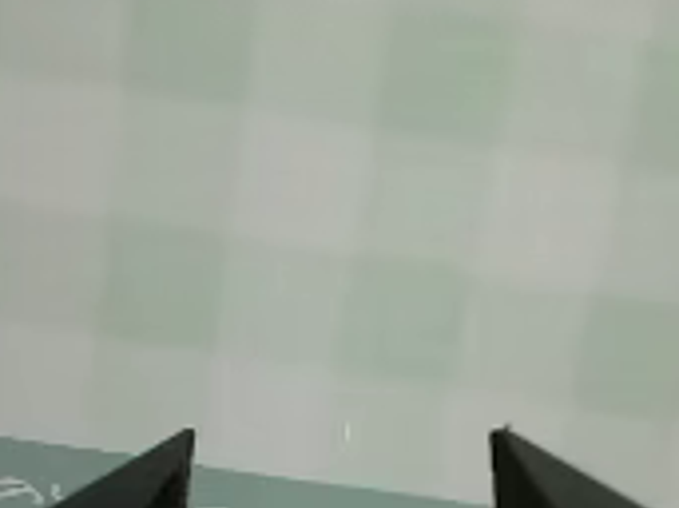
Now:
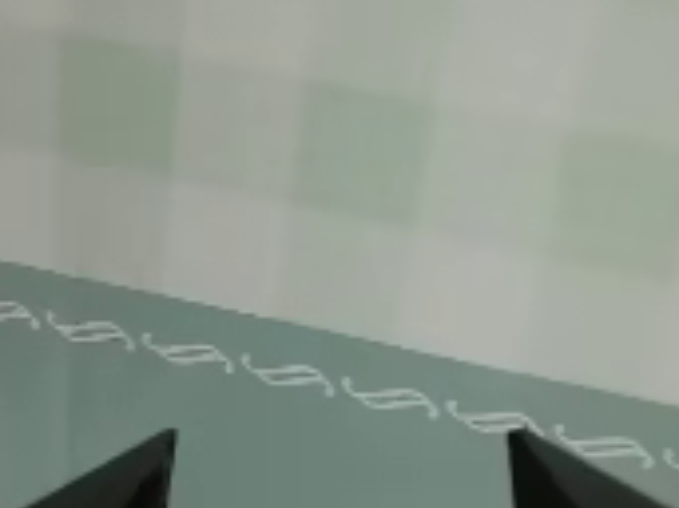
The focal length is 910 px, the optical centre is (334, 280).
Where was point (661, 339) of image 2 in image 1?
[453, 440]
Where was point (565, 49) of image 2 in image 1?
[345, 184]
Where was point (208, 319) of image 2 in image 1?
[22, 453]
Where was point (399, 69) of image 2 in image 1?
[196, 206]
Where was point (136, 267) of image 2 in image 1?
out of view
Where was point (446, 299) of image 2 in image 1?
[255, 417]
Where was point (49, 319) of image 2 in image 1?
out of view
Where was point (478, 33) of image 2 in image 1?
[266, 172]
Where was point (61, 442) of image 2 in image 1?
out of view
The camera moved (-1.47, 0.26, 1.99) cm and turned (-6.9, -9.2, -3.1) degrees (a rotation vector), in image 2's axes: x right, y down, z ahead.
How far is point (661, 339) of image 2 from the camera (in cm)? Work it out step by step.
Same point in image 1: (453, 440)
Lens distortion: small
Corrected for the turn = (453, 440) rotated by (6.9, 9.2, 3.1) degrees = (597, 342)
Parallax in x = 597 - 661 = -64 px
Pixels from centre = 597 - 334 = 263 px
Depth = (focal length * move right - pixels from centre * move ahead) / parallax = (910 * (-1.47) - 263 * 1.99) / (-64) = (-1337.7 - 523.37) / (-64) = -1861.07 / (-64) = 29.1 cm
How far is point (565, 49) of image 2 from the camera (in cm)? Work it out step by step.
Same point in image 1: (345, 184)
Lens distortion: small
Corrected for the turn = (345, 184) rotated by (6.9, 9.2, 3.1) degrees = (503, 73)
Parallax in x = 503 - 565 = -62 px
Pixels from centre = 503 - 334 = 169 px
Depth = (focal length * move right - pixels from centre * move ahead) / parallax = (910 * (-1.47) - 169 * 1.99) / (-62) = (-1337.7 - 336.31) / (-62) = -1674.01 / (-62) = 27.0 cm
